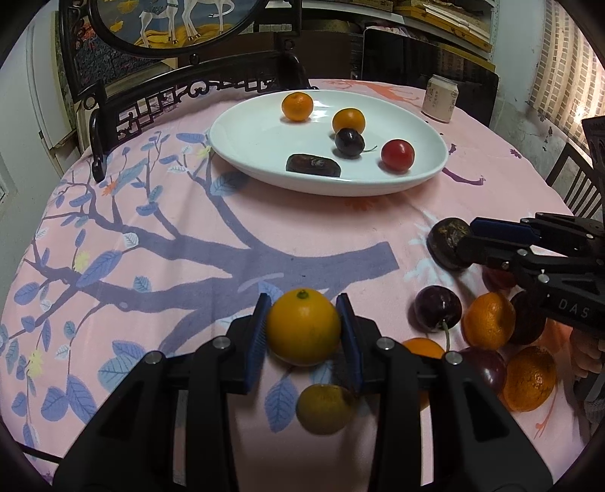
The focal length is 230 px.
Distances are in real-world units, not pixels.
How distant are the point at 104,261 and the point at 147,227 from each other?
5.1 centimetres

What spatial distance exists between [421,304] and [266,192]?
0.144 m

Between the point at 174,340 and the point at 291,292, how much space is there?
76 millimetres

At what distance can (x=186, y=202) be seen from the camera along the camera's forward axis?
0.181 metres

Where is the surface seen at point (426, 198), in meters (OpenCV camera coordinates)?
(0.115, -0.038, 0.193)

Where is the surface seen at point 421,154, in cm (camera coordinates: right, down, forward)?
(13.2, -9.6, 22.3)

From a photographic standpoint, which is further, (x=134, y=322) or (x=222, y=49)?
(x=222, y=49)

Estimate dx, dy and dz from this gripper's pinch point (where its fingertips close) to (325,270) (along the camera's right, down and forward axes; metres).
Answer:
(0.015, -0.016, 0.014)

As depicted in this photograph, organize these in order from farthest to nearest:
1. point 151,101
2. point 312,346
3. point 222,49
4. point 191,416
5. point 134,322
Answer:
point 222,49
point 151,101
point 134,322
point 312,346
point 191,416

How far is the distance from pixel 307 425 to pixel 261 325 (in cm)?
5.4

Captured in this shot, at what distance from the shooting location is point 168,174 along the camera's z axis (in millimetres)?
209

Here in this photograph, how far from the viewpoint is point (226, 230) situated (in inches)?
6.39

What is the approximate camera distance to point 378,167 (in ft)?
0.686

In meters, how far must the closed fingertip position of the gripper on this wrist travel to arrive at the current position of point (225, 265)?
0.054

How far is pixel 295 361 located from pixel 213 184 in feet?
0.535

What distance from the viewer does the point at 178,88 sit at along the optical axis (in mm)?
274

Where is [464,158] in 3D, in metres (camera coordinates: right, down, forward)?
(0.231, -0.117, 0.259)

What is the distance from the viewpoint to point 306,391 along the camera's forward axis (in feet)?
0.297

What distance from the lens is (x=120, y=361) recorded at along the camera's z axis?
96 millimetres

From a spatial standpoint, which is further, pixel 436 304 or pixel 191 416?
pixel 436 304

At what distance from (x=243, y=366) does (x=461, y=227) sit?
0.547ft

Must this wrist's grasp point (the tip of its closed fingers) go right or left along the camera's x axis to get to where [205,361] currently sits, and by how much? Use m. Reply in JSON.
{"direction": "left", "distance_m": 0.032}

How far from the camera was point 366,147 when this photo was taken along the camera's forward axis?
0.236 meters

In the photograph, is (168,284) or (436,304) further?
(168,284)

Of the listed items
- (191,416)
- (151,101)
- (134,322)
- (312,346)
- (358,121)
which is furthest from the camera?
(151,101)

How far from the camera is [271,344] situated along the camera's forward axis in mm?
98

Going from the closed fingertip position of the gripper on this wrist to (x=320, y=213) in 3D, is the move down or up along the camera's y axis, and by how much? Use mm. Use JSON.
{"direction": "up", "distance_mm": 55}
